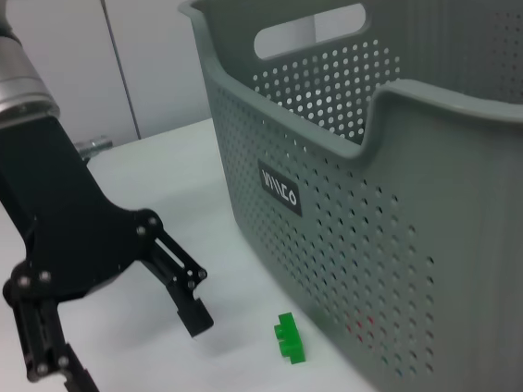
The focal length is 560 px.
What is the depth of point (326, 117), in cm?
52.9
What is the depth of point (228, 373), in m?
0.357
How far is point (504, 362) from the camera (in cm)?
21.6
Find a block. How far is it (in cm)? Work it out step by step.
Location: (290, 338)
Edges: (282, 314), (296, 363)
Apparent span = sqrt((296 - 282)^2 + (363 - 314)^2) = 51 px
Physical span: about 3.3 cm
Distance = focal length * physical span / apparent span = 560 * 3.3 / 51 = 36.2 cm
